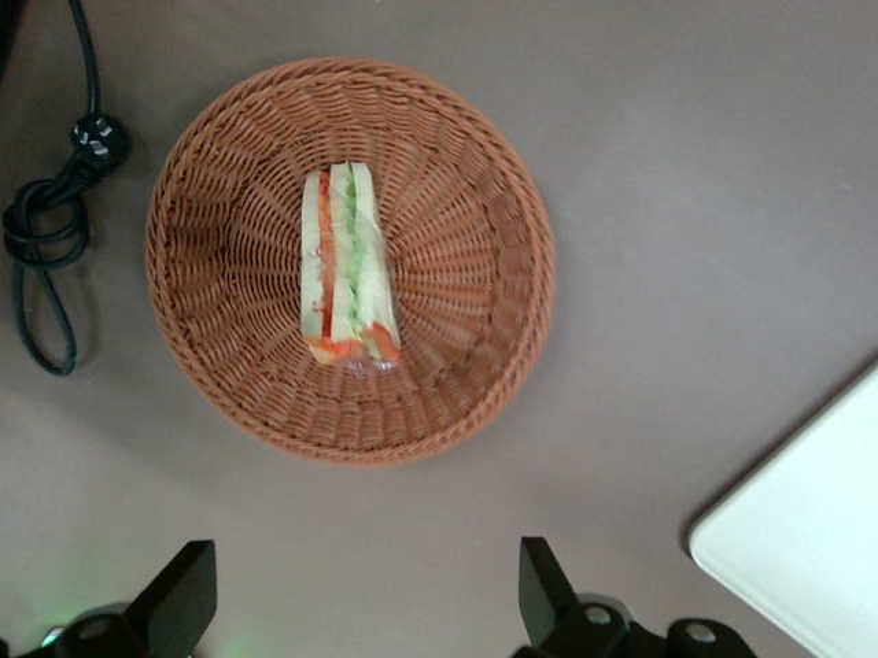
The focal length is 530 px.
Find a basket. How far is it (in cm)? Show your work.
Location: (206, 315)
Endpoints: (146, 261), (554, 261)
Apparent span = 554 - 146 = 408 px
True span ~ 28.5 cm
Depth = focal length * true span / apparent span = 530 * 28.5 / 408 = 37.0 cm
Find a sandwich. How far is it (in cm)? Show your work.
Location: (347, 267)
Endpoints: (301, 265), (387, 265)
Apparent span = 387 - 301 = 86 px
True span ~ 5.7 cm
Depth = focal length * true span / apparent span = 530 * 5.7 / 86 = 35.1 cm
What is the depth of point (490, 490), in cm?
47.2
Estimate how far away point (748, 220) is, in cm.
40.3
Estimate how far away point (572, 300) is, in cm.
42.5
